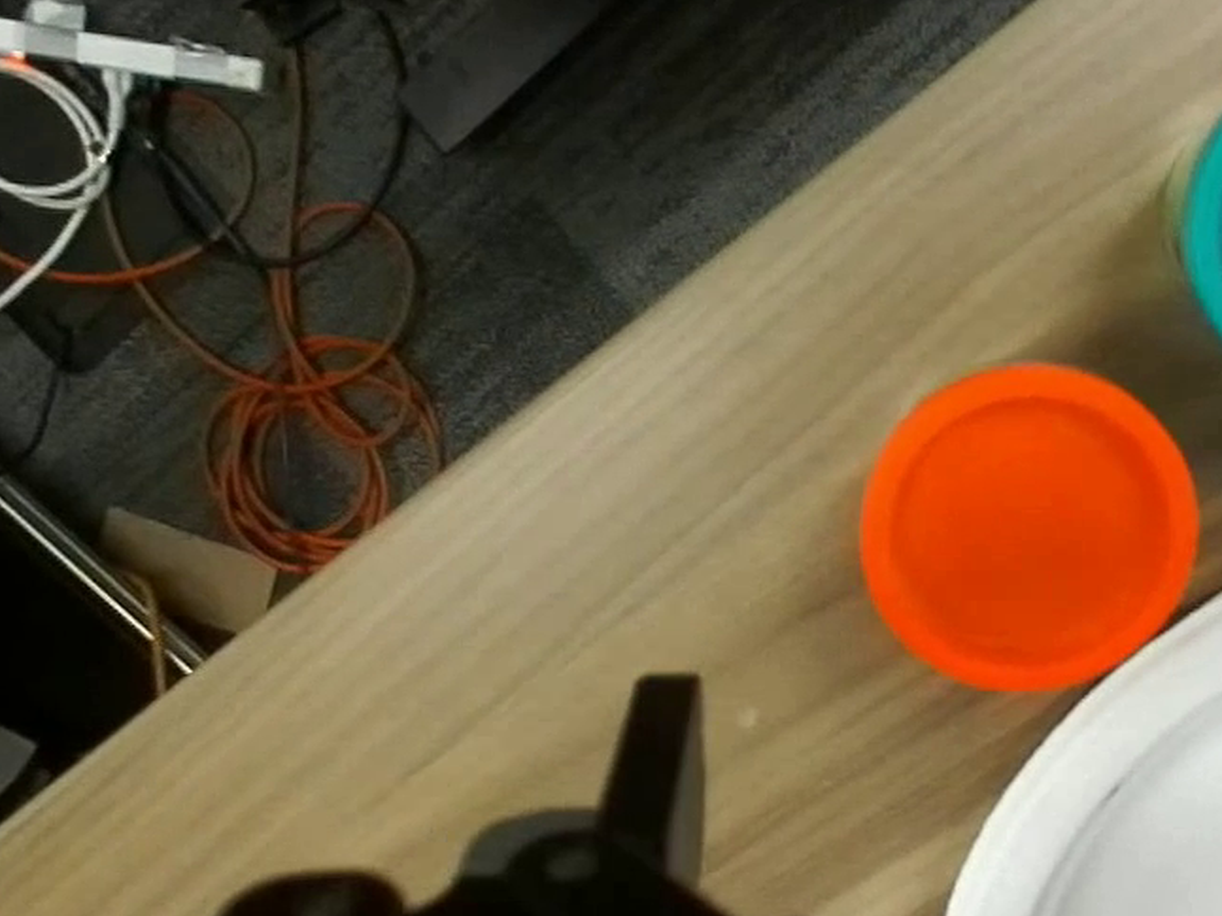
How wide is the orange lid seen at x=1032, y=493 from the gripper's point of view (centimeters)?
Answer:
about 5.1 cm
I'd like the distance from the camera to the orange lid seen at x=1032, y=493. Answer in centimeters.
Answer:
about 21.3 cm
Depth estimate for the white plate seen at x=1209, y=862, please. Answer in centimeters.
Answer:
about 28.1 cm
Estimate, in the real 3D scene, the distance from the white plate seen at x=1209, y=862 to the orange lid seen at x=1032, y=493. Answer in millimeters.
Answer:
about 110 mm
